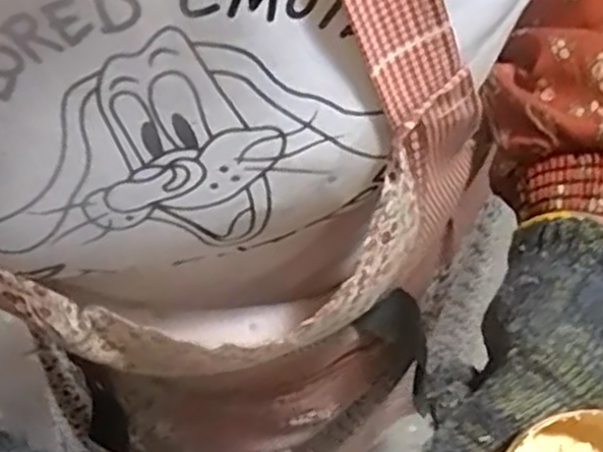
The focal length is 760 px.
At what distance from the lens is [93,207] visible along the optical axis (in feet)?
0.794

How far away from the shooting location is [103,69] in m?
0.213

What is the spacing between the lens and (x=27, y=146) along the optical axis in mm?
227

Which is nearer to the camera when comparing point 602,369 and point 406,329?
point 602,369

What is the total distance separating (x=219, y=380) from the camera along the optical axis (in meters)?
0.439

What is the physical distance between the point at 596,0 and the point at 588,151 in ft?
0.192

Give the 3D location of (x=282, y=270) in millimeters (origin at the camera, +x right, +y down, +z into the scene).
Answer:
(-8, 20, 337)

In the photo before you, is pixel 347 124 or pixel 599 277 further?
pixel 599 277

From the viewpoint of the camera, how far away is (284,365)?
43.3 cm

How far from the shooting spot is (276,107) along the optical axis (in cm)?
22.5

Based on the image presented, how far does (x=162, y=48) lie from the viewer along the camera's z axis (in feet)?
0.694

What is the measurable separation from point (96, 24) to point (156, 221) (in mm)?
68

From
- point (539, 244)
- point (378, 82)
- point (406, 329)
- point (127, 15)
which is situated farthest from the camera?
point (406, 329)

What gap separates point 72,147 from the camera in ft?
0.750

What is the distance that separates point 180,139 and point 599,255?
0.518ft

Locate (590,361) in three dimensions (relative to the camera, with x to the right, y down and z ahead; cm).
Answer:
(9.8, 4.6, 25.3)

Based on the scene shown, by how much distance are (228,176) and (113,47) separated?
0.052 meters

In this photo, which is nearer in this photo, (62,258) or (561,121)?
(62,258)

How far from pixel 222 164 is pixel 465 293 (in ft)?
1.283

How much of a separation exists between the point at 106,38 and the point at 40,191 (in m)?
0.057

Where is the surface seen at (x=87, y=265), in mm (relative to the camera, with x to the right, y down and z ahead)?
(-74, 14, 265)

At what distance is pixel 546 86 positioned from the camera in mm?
315

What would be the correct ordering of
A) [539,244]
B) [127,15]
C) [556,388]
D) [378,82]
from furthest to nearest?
[539,244] > [556,388] > [378,82] > [127,15]
